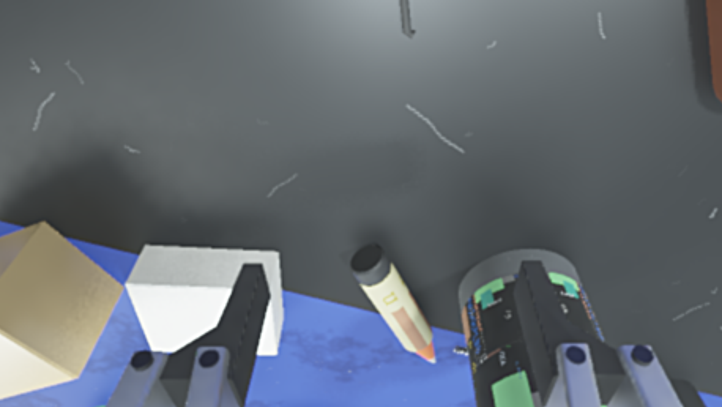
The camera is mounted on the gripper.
Q1. From the cube at (10, 314), how far is the point at (699, 179)?
A1. ~11.8 in.

Q2. From the camera, how far is the marker at (393, 298)?
A2. ~9.3 in.

Q3. How far is the point at (93, 275) from where the picture was taken?
A3. ~9.7 in.

